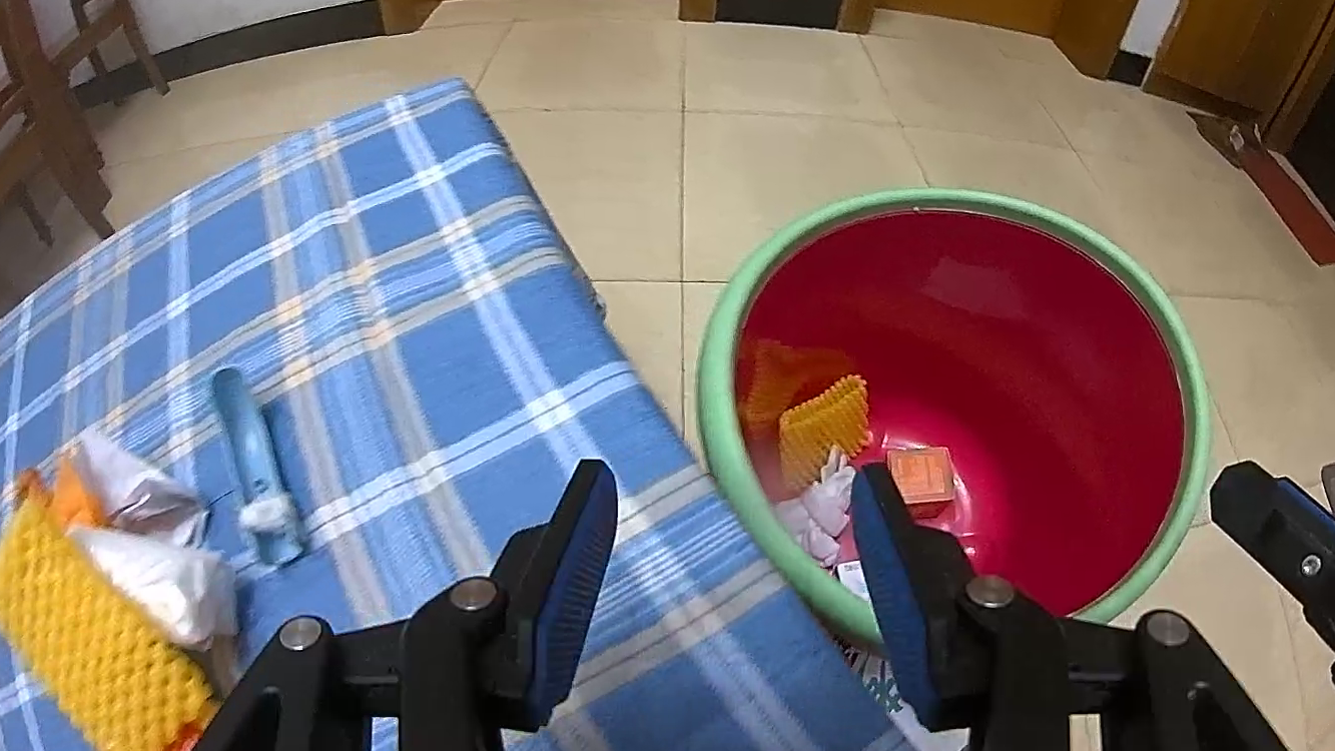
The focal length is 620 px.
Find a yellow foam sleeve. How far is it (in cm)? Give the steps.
Location: (828, 422)
Edge pixels: (780, 460), (867, 400)
Apparent size = √((867 - 780)² + (460 - 400)²) = 106 px
Actual size ≈ 7.9 cm
Depth = focal length · actual size / apparent size = 620 · 7.9 / 106 = 46.2 cm
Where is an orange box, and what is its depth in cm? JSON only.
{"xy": [923, 471], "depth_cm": 43.5}
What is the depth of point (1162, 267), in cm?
114.8
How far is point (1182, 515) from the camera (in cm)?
20.8
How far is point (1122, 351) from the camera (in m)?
0.29
